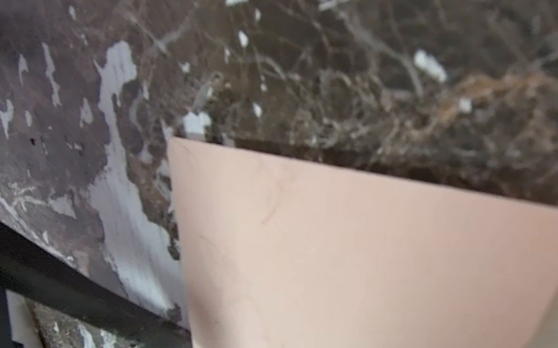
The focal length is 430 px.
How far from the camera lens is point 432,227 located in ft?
0.249

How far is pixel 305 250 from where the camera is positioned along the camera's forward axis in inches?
3.98

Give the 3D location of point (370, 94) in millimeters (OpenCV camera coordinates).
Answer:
(18, -14, 84)

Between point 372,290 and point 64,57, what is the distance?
0.137 m

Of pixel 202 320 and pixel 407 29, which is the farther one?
pixel 202 320

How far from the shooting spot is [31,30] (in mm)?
189

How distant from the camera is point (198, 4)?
0.387ft

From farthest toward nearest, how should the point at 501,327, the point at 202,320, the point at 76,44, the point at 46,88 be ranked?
1. the point at 46,88
2. the point at 76,44
3. the point at 202,320
4. the point at 501,327

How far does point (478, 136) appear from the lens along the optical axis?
0.069 metres

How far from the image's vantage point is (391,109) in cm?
8.1

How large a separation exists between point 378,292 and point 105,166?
117 millimetres

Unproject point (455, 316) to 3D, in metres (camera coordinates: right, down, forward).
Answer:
(0.033, 0.025, 0.074)

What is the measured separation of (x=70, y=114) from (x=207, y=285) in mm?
84

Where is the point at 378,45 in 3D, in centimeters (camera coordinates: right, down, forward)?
(1.9, -2.2, 8.2)

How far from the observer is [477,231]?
0.070 metres

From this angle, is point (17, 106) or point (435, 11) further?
point (17, 106)

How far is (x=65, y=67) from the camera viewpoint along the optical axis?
0.176 m

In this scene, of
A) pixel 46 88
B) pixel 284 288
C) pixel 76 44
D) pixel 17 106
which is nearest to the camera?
pixel 284 288

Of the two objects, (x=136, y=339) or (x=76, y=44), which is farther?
(x=76, y=44)

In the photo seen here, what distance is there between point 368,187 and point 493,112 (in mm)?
28

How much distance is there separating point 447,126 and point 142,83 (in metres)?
0.098

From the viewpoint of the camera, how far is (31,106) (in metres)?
0.204

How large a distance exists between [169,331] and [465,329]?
0.104m
